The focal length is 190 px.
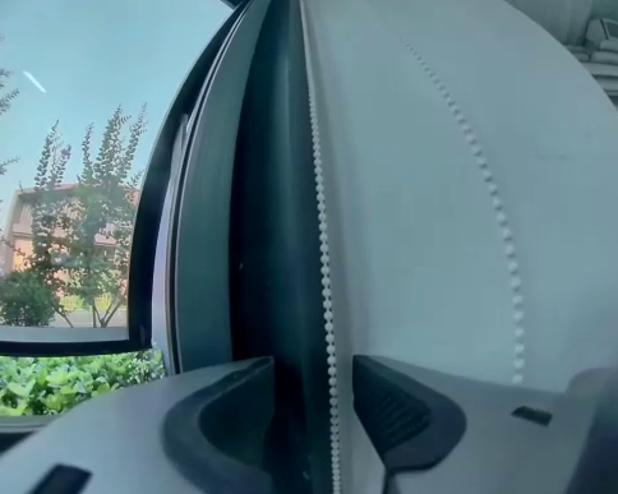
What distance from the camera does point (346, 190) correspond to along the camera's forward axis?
13.0cm

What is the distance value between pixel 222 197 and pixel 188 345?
87 mm

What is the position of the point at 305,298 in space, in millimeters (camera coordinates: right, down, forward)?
(-2, 27, 100)

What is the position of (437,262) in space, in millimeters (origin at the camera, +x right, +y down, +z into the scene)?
(73, 8, 98)

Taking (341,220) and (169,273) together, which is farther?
(341,220)

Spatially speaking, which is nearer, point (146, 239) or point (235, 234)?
point (235, 234)

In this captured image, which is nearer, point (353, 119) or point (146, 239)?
point (353, 119)

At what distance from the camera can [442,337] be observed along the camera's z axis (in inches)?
3.50

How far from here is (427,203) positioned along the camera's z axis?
104 mm

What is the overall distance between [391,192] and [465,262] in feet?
0.20

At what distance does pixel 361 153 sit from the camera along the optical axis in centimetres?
12.9

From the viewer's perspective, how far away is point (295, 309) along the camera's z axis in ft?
0.32

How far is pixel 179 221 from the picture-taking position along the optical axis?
91mm

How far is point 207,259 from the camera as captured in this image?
0.323 ft

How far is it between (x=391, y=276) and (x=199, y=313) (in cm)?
10.7

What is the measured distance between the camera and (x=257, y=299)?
106 mm

